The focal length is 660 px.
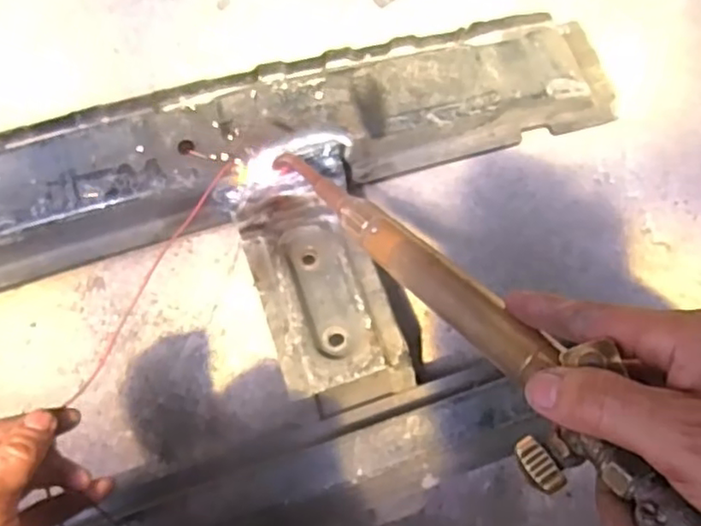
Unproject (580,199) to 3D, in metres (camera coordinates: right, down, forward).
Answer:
(0.218, -0.060, 0.625)

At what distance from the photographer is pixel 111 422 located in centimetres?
56.4

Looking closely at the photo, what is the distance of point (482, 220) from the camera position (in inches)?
24.07

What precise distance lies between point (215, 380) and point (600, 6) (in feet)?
1.757

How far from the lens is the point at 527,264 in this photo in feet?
1.995

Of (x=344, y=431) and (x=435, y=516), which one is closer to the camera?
(x=344, y=431)

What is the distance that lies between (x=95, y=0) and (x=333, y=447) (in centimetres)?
50.9

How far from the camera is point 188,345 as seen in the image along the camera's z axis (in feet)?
1.911

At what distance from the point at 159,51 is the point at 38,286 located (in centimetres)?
26.1

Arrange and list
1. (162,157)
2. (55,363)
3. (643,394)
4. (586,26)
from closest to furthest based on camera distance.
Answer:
(643,394) → (162,157) → (55,363) → (586,26)

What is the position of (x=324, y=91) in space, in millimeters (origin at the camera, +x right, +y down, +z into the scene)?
(-22, -143, 540)

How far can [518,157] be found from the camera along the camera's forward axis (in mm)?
632

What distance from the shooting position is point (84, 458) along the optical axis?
55.6 cm

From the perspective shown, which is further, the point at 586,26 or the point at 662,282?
the point at 586,26

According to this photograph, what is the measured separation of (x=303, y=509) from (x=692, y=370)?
1.015ft

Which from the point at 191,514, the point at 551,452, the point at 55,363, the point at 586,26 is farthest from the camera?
the point at 586,26

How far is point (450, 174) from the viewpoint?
2.042 feet

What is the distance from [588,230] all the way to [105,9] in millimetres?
528

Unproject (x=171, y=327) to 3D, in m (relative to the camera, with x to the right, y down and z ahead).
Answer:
(-0.159, 0.057, 0.587)

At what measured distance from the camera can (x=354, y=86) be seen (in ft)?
1.780

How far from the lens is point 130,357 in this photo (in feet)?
1.896

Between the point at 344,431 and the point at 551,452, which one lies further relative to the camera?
the point at 344,431

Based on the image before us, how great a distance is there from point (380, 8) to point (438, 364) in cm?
36.7
